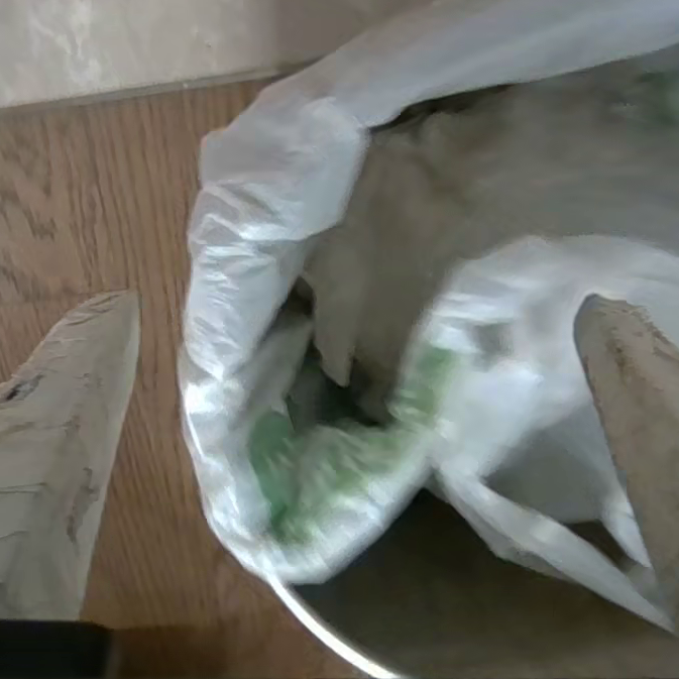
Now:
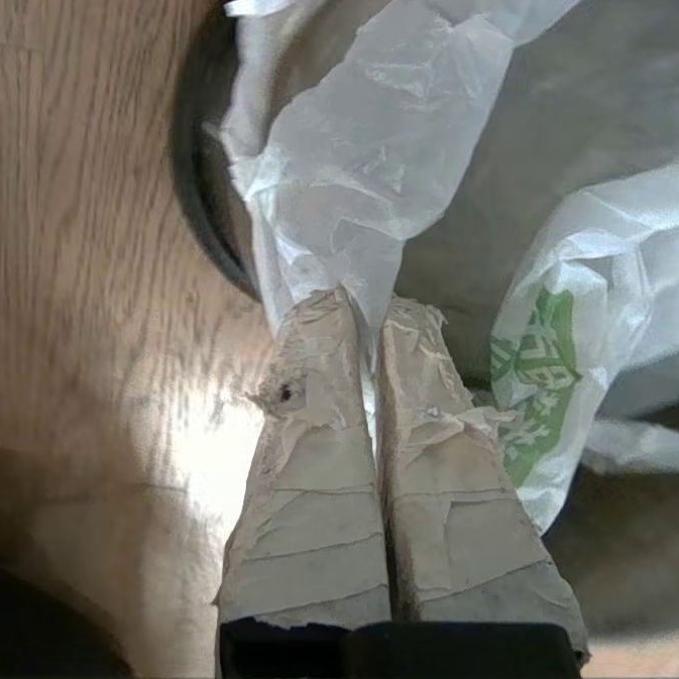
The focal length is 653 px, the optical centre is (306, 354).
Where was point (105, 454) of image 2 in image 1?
[266, 608]
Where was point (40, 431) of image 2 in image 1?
[205, 600]
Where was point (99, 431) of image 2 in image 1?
[255, 588]
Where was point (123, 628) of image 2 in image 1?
out of view
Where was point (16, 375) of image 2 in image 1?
[172, 557]
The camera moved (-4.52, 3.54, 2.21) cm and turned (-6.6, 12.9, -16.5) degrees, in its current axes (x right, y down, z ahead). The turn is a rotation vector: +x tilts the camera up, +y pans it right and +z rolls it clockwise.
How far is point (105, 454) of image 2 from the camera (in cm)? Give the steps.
In image 1: (266, 608)
Lens distortion: small
Without the rotation = (266, 608) rotated by (6.6, -12.9, 16.5) degrees = (58, 493)
Parallax in x = 58 - 105 = -47 px
Pixels from centre = 58 - 306 = -248 px
Depth = (focal length * move right - pixels from centre * move ahead) / parallax = (653 * (-4.52) - (-248) * 2.21) / (-47) = (-2951.56 - (-548.08)) / (-47) = -2403.48 / (-47) = 51.1 cm
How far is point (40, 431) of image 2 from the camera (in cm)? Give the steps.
In image 1: (205, 600)
Lens distortion: small
Without the rotation = (205, 600) rotated by (6.6, -12.9, 16.5) degrees = (-5, 471)
Parallax in x = -5 - 40 = -45 px
Pixels from centre = -5 - 306 = -311 px
Depth = (focal length * move right - pixels from centre * move ahead) / parallax = (653 * (-4.52) - (-311) * 2.21) / (-45) = (-2951.56 - (-687.31)) / (-45) = -2264.25 / (-45) = 50.3 cm
